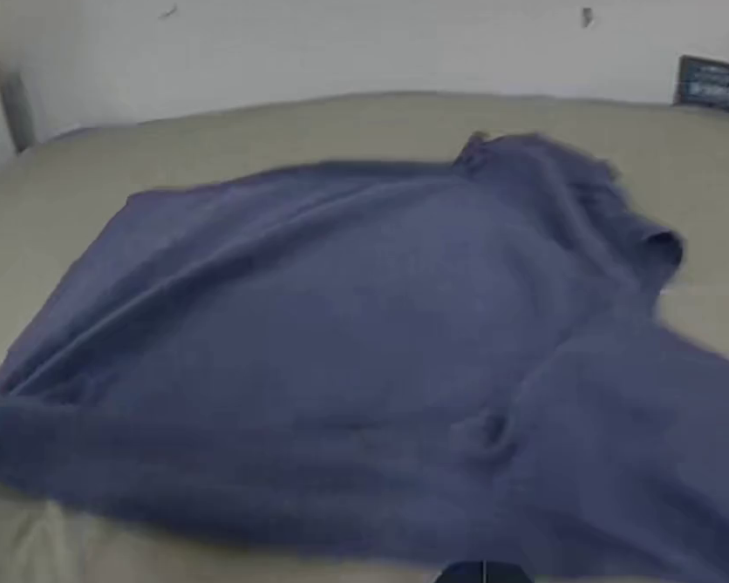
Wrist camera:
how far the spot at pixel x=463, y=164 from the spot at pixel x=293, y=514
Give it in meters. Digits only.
0.417
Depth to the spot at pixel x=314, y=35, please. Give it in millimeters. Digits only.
1045
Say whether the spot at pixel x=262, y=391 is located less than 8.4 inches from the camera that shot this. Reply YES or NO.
NO
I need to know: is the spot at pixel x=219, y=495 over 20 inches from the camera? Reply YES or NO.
NO
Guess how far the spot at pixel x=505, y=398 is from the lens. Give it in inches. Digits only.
9.8
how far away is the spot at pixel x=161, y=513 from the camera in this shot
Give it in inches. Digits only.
9.1
